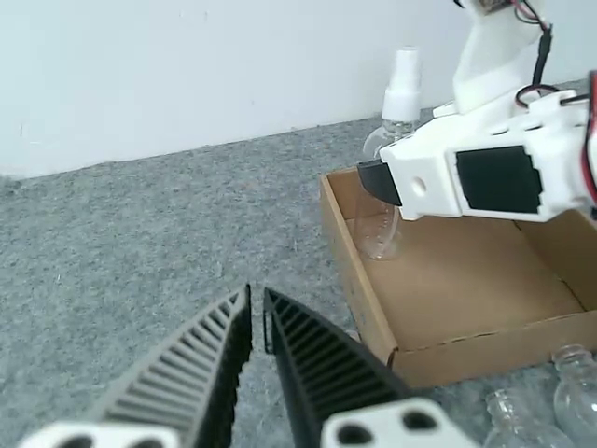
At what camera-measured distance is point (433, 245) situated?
0.40 m

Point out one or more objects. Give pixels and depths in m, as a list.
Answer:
- cardboard box (466, 279): 0.367 m

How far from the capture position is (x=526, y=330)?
0.26 metres

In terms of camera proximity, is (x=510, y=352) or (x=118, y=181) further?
(x=118, y=181)

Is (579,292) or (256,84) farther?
(256,84)

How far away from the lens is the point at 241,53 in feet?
1.74

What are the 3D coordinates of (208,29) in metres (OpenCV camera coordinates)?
(-0.106, -0.237, 0.505)

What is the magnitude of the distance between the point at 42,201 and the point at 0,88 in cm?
14.4

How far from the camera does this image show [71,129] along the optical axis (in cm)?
54.8

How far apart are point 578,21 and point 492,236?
39.5 centimetres

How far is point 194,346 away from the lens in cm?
9.9

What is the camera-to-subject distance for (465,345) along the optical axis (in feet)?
0.85

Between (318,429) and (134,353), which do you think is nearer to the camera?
(318,429)

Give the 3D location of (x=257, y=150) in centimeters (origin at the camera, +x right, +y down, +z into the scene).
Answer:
(-5.1, -10.0, 54.9)

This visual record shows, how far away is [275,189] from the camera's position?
48.6cm

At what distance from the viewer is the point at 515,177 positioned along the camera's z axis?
18.9cm

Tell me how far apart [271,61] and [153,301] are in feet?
1.11

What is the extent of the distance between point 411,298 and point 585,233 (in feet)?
0.45
